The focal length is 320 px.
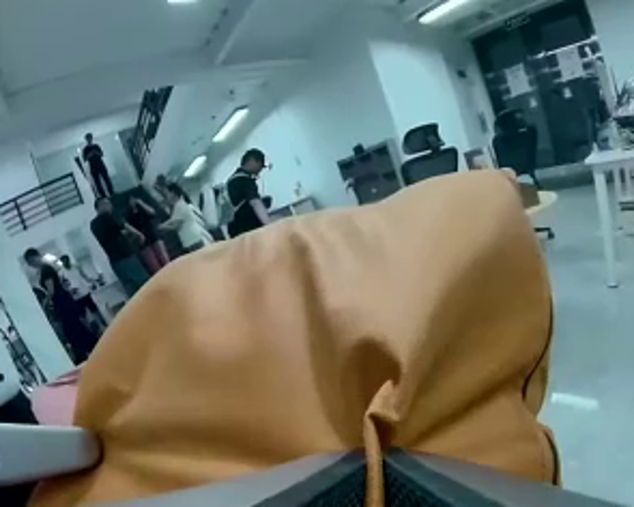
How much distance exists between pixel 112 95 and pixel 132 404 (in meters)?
3.388

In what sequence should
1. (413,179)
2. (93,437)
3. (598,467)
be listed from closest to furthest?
(93,437) → (598,467) → (413,179)

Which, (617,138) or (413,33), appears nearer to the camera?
(617,138)

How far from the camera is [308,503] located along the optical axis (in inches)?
2.66

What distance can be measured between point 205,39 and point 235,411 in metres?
3.680

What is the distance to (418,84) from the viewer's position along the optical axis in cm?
334.1

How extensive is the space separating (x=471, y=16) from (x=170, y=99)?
157.24 inches

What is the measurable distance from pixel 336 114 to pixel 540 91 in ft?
9.170

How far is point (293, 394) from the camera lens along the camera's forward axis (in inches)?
5.02

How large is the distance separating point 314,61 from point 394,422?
417.5cm

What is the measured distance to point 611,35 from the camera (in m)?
2.562

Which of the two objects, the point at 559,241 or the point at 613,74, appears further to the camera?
the point at 613,74

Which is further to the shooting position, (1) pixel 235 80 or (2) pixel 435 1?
(1) pixel 235 80

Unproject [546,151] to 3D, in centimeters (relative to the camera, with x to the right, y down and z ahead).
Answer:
(309.8, -151.4, 374.9)

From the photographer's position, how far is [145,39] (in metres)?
2.515

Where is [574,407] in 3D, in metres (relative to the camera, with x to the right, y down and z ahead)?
(0.893, 0.535, 0.839)

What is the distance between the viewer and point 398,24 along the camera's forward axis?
3.262 metres

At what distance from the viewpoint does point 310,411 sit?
0.122 m

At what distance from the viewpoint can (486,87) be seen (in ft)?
13.295

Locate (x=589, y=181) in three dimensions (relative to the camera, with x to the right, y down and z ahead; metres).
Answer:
(3.397, -1.028, 3.237)

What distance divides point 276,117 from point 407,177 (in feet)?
9.453

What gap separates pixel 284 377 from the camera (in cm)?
13.1

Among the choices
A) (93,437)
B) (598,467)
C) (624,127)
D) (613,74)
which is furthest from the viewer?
(613,74)
